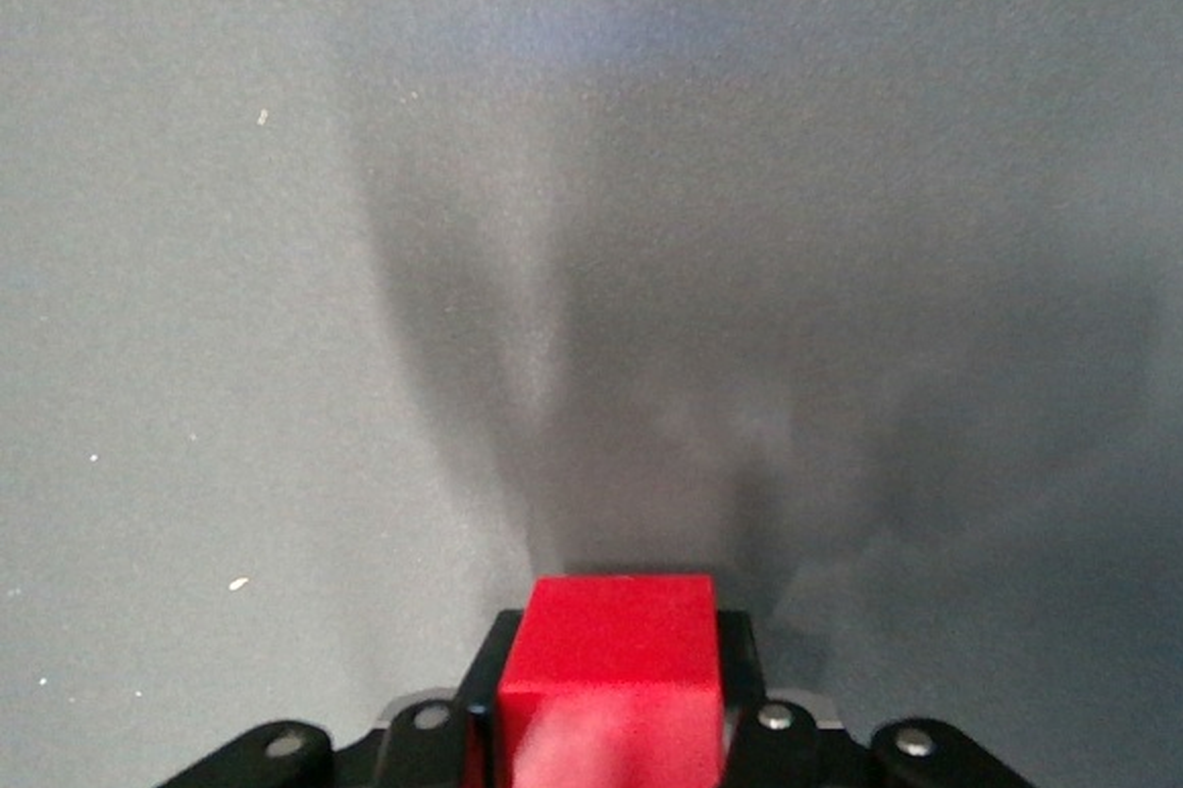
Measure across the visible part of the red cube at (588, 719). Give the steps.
Real span ≈ 3.3 cm
Opposite edges: (500, 719), (723, 719)
Apparent span = 723 − 500 = 223 px
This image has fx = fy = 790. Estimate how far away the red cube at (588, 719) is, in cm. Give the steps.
Distance = focal length × real span / apparent span = 790 × 3.3 / 223 = 11.7 cm
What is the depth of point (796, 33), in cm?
12.5
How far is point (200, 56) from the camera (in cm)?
13.1
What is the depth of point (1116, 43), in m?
0.123
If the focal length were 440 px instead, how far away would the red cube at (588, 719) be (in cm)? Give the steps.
Distance = focal length × real span / apparent span = 440 × 3.3 / 223 = 6.5 cm
